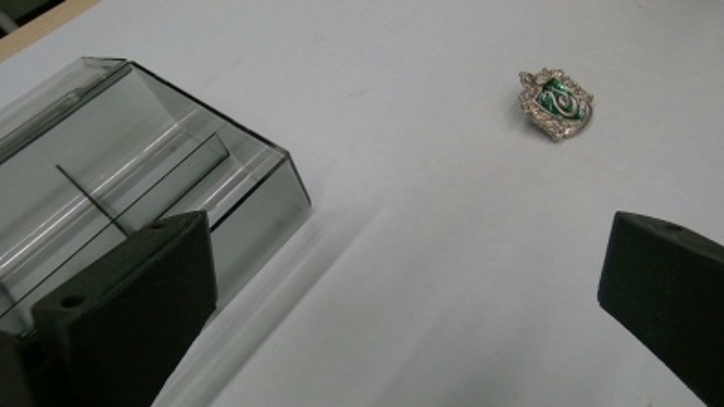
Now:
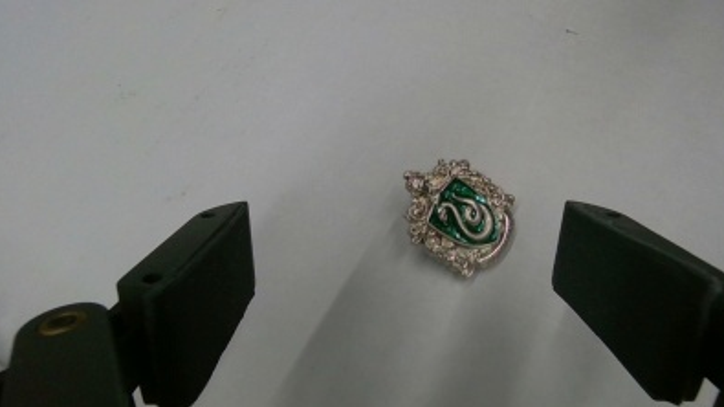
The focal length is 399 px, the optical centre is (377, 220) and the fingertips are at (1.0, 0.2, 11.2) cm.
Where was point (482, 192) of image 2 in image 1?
[572, 90]
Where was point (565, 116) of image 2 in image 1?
[634, 54]
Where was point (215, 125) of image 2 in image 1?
[381, 56]
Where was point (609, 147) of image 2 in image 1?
[666, 74]
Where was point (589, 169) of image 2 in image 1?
[649, 86]
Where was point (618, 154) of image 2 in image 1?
[672, 78]
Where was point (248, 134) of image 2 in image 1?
[404, 61]
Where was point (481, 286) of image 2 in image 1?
[568, 145]
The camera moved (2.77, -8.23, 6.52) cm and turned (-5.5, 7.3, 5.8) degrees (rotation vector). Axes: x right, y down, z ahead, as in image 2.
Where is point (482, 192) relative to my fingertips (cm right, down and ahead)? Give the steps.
Same point in image 1: (572, 90)
Lens distortion: small
Corrected for the turn = (572, 90) rotated by (5.5, -7.3, -5.8) degrees = (503, 37)
Shift in y = 37 - 192 = -155 px
Pixels from centre = 37 - 220 = -183 px
Depth = (focal length * move down - pixels from centre * move ahead) / shift = (399 * (-8.23) - (-183) * 6.52) / (-155) = (-3283.77 - (-1193.16)) / (-155) = -2090.61 / (-155) = 13.5 cm
Right of the camera = (x - centre x) * depth / focal length = (482 - 377) * 13.5 / 399 = 3.6 cm
Down from the camera = (y - centre y) * depth / focal length = (192 - 220) * 13.5 / 399 = -0.9 cm
From the fingertips = (right, down, depth) - fingertips = (3.6, -0.9, 13.5) - (1.0, 0.2, 11.2) = (2.6, -1.1, 2.3) cm
If I closed now, would that point be between the fingertips? no
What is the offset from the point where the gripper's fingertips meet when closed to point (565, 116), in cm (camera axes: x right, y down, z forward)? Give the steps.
Same point in image 1: (634, 54)
Lens distortion: small
Corrected for the turn = (634, 54) rotated by (5.5, -7.3, -5.8) degrees = (558, -2)
Shift in y = -2 - 116 = -118 px
Pixels from centre = -2 - 220 = -222 px
Depth = (focal length * move down - pixels from centre * move ahead) / shift = (399 * (-8.23) - (-222) * 6.52) / (-118) = (-3283.77 - (-1447.44)) / (-118) = -1836.33 / (-118) = 15.6 cm
Right of the camera = (x - centre x) * depth / focal length = (565 - 377) * 15.6 / 399 = 7.4 cm
Down from the camera = (y - centre y) * depth / focal length = (116 - 220) * 15.6 / 399 = -4.1 cm
From the fingertips = (right, down, depth) - fingertips = (7.4, -4.1, 15.6) - (1.0, 0.2, 11.2) = (6.4, -4.3, 4.4) cm
If I closed now, would that point be between the fingertips? no
